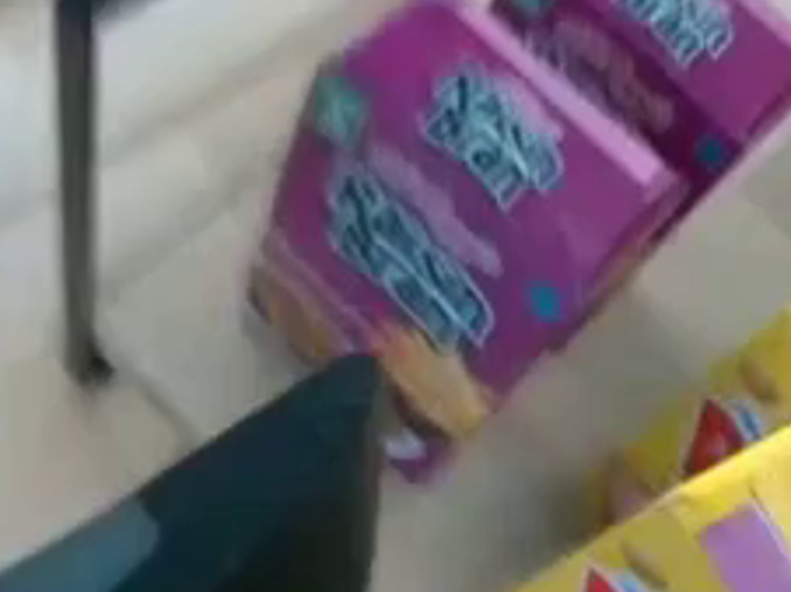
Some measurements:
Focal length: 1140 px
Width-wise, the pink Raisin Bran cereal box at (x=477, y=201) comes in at 7.4 centimetres.
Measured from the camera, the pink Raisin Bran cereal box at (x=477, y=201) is 23.6 centimetres away.
